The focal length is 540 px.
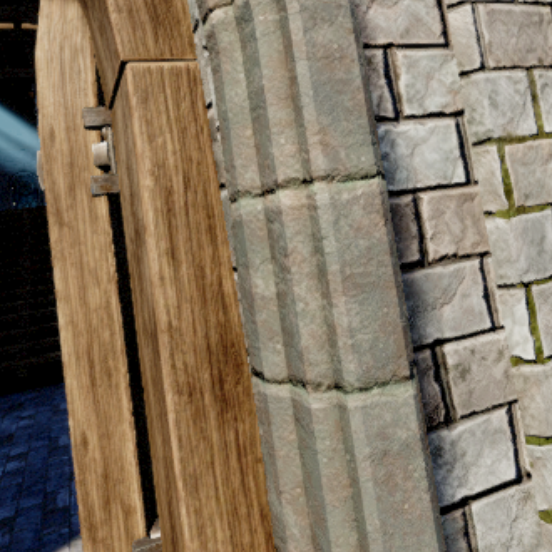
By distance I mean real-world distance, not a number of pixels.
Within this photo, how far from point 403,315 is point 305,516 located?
0.42 m

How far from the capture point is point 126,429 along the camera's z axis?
1.61 meters

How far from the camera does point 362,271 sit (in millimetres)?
948

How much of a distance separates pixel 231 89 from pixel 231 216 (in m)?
0.27

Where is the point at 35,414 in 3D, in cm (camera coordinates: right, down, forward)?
(-301, 167, 703)

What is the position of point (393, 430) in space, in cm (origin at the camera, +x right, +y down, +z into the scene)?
(20, 26, 97)

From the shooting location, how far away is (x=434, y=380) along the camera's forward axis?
1328mm

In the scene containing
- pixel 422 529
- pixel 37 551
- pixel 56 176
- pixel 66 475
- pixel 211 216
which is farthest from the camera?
pixel 66 475

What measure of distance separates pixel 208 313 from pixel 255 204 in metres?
0.27

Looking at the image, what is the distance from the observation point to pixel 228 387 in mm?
1195

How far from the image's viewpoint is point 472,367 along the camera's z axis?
1.37 m

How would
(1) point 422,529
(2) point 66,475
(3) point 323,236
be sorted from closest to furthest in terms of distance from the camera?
(3) point 323,236, (1) point 422,529, (2) point 66,475

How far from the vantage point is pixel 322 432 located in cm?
99

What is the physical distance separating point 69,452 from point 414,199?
200 inches

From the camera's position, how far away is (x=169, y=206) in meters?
1.14

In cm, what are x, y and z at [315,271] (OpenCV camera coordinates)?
(7, -1, 97)

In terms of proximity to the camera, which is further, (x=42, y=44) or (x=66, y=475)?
(x=66, y=475)

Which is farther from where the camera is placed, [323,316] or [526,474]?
[526,474]

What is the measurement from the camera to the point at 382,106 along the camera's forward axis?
1.27 m

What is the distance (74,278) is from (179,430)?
0.66 m

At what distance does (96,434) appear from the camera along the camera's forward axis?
162 centimetres

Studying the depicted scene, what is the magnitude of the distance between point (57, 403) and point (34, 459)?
2.06 metres

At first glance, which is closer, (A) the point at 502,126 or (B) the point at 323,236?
(B) the point at 323,236
